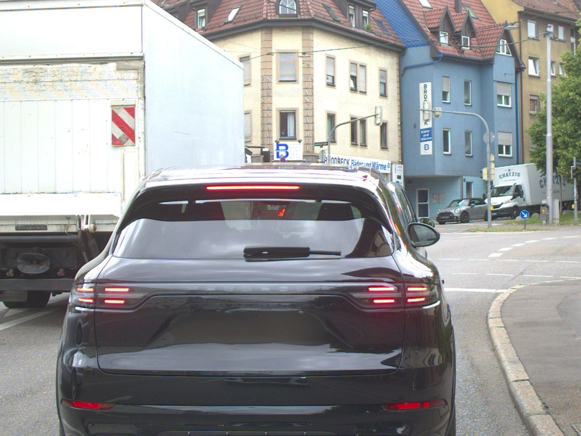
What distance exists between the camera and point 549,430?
7.59 metres

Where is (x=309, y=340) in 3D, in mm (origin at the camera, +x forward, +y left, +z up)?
(5576, -87, -545)

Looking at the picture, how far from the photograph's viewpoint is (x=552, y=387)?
29.5 ft

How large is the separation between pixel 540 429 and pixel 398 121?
70.2 metres

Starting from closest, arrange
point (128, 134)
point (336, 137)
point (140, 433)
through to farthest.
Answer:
1. point (140, 433)
2. point (128, 134)
3. point (336, 137)

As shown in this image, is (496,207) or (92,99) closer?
(92,99)

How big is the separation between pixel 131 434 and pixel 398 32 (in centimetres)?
7344

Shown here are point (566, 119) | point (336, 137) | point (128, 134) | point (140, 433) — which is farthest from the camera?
point (336, 137)

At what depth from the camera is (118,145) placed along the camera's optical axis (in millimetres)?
13188

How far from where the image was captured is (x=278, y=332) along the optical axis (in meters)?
5.52

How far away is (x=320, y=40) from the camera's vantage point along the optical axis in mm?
69146

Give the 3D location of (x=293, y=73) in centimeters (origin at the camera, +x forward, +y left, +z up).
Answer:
(6910, -19, 795)

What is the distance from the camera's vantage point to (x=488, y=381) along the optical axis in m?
9.60

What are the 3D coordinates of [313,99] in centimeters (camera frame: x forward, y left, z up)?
(6908, -131, 656)

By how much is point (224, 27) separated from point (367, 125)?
1019 cm

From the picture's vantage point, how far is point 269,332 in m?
5.53

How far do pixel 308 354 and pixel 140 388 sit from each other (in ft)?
2.73

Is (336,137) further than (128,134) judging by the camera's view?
Yes

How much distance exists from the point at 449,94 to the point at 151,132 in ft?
218

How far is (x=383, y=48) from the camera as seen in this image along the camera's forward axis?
248 feet

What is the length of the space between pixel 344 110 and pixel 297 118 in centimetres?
398

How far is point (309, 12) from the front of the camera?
227 ft
